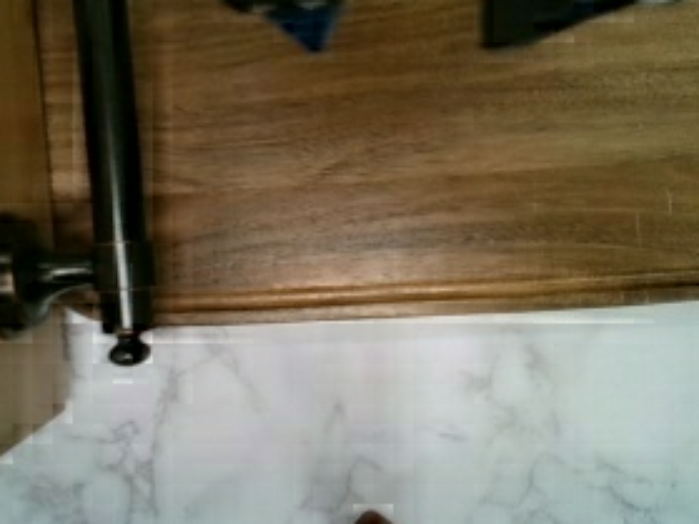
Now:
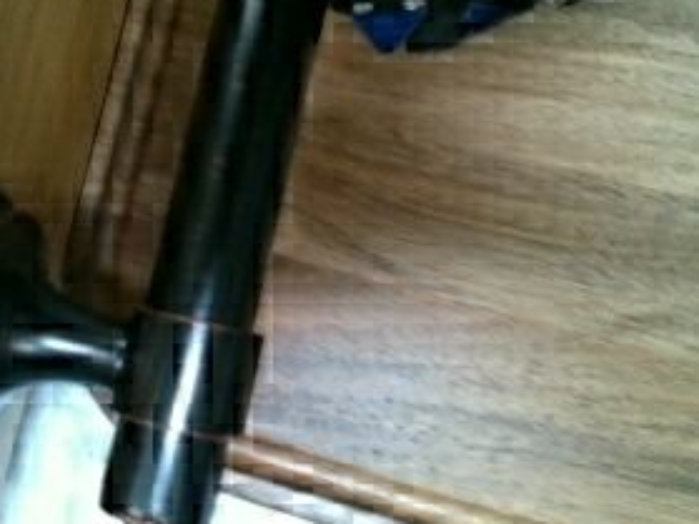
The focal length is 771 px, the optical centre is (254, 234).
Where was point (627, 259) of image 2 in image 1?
[317, 138]
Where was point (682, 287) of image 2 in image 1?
[349, 144]
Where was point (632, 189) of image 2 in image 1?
[310, 98]
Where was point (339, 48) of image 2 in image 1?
[139, 67]
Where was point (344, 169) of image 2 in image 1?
[156, 136]
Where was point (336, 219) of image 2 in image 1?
[161, 164]
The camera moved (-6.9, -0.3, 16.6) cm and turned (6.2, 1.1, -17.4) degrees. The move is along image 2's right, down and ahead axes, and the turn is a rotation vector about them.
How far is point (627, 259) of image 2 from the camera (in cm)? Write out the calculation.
In image 1: (317, 138)
Lens distortion: small
Without the rotation = (317, 138) rotated by (-6.2, -1.1, 17.4) degrees = (315, 242)
Disparity in x = 315 - 627 = -312 px
Pixels from centre = 315 - 254 = 61 px
Depth = (focal length · move right - pixels from centre · move ahead) / disparity = (771 · (-6.9) - 61 · 16.6) / (-312) = (-5319.9 - 1012.6) / (-312) = -6332.5 / (-312) = 20.3 cm
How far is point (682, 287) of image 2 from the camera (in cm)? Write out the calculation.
In image 1: (349, 144)
Lens distortion: small
Without the rotation = (349, 144) rotated by (-6.2, -1.1, 17.4) degrees = (344, 257)
Disparity in x = 344 - 682 = -338 px
Pixels from centre = 344 - 254 = 90 px
Depth = (focal length · move right - pixels from centre · move ahead) / disparity = (771 · (-6.9) - 90 · 16.6) / (-338) = (-5319.9 - 1494) / (-338) = -6813.9 / (-338) = 20.2 cm
